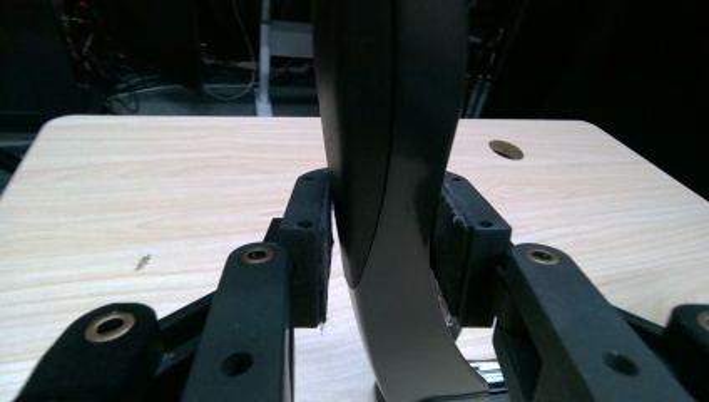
Query: Camera-to-point 547,240 range in meters? Return JSON.
Result: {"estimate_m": 0.376}
Query: What is the distance between the camera and point 121,173 in meters? Return JSON.
Result: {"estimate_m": 0.339}
Query: Please report the distance between the lens and point 442,300. Answer in meters. Return JSON.
Result: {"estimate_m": 0.098}
